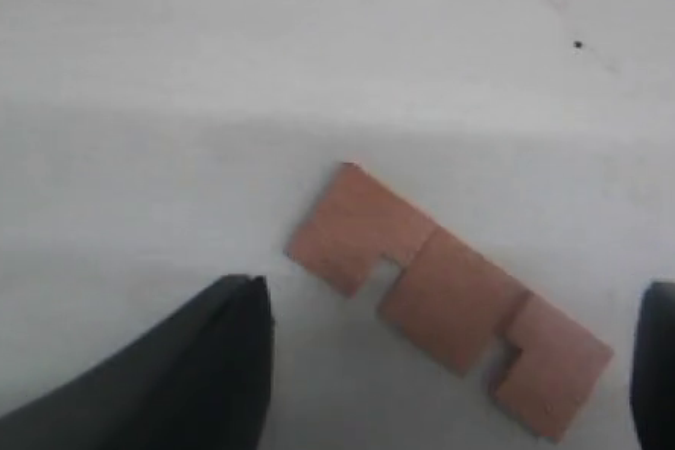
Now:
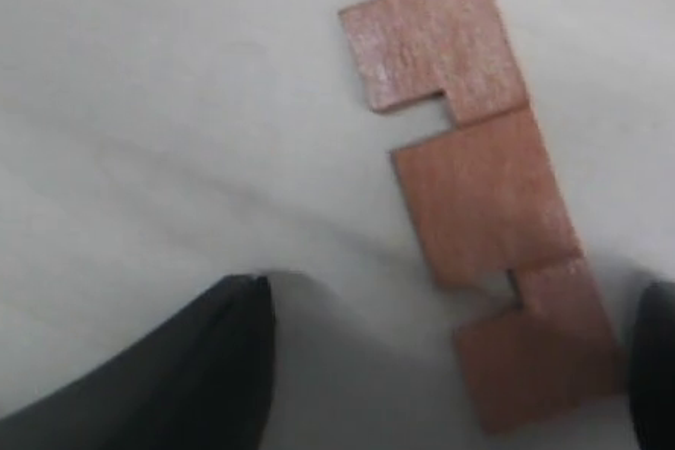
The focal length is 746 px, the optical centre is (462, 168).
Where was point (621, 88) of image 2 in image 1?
[270, 118]
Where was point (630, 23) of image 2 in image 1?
[261, 71]
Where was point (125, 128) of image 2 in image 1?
out of view
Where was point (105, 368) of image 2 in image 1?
on the gripper
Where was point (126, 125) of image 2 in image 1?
out of view
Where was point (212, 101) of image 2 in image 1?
out of view
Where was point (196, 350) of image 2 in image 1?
on the gripper
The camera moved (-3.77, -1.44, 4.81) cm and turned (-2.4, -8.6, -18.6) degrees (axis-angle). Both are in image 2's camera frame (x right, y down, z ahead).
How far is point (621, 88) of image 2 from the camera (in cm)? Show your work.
In image 1: (270, 118)
Lens distortion: small
Without the rotation = (270, 118) rotated by (2.4, 8.6, 18.6) degrees = (413, 49)
Shift in x = 413 − 621 = -208 px
Pixels from centre = 413 − 462 = -49 px
Depth = (focal length × move right − pixels from centre × move ahead) ÷ shift = (746 × (-3.77) − (-49) × 4.81) ÷ (-208) = (-2812.42 − (-235.69)) ÷ (-208) = -2576.73 ÷ (-208) = 12.4 cm
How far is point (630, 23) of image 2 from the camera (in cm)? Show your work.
In image 1: (261, 71)
Lens distortion: small
Without the rotation = (261, 71) rotated by (2.4, 8.6, 18.6) degrees = (420, 2)
Shift in x = 420 − 630 = -210 px
Pixels from centre = 420 − 462 = -42 px
Depth = (focal length × move right − pixels from centre × move ahead) ÷ shift = (746 × (-3.77) − (-42) × 4.81) ÷ (-210) = (-2812.42 − (-202.02)) ÷ (-210) = -2610.4 ÷ (-210) = 12.4 cm
